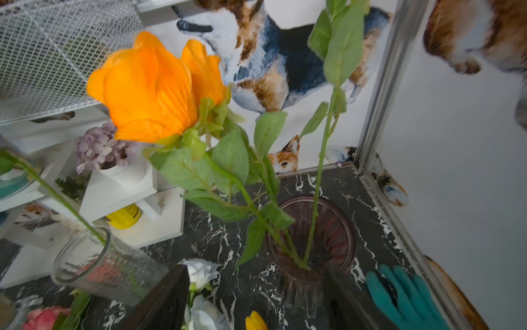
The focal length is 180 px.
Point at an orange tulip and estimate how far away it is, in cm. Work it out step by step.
Location: (141, 84)
Edges: (112, 120), (185, 64)
Apparent size = √((185 − 112)² + (120 − 64)²) = 92 px
True size ≈ 6.0 cm
Depth = focal length × true size / apparent size = 180 × 6.0 / 92 = 11.7 cm
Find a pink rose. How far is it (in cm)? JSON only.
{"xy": [42, 316], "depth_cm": 36.0}
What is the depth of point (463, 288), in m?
0.317
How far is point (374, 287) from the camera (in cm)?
31.8
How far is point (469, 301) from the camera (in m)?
0.311
